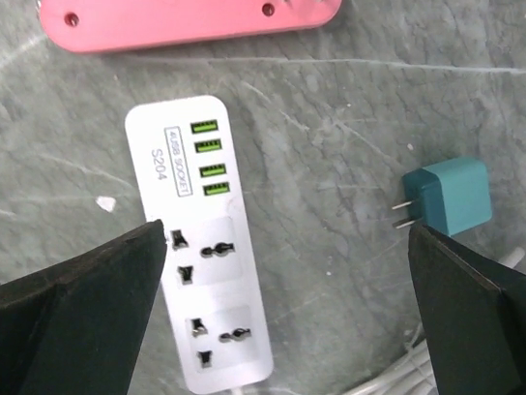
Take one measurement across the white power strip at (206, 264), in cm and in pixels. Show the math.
Physical size ≈ 15.6 cm
Endpoints: (171, 100), (233, 387)
Size in the image = √((233 - 171)² + (387 - 100)²) = 294 px
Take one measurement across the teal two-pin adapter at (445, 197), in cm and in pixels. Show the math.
Physical size ≈ 4.9 cm
Endpoints: (405, 202), (488, 192)
Size in the image = √((488 - 405)² + (202 - 192)²) = 84 px
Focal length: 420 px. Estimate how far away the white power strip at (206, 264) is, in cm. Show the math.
Depth = focal length · physical size / size in the image = 420 · 15.6 / 294 = 22.3 cm
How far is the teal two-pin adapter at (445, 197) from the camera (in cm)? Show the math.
Depth = focal length · physical size / size in the image = 420 · 4.9 / 84 = 24.5 cm
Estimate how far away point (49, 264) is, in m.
0.237
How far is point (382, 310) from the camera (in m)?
0.290
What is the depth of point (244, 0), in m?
0.192
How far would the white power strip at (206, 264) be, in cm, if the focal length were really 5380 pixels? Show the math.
Depth = focal length · physical size / size in the image = 5380 · 15.6 / 294 = 285.5 cm
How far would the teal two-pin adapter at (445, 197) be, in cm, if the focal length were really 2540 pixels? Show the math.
Depth = focal length · physical size / size in the image = 2540 · 4.9 / 84 = 148.2 cm
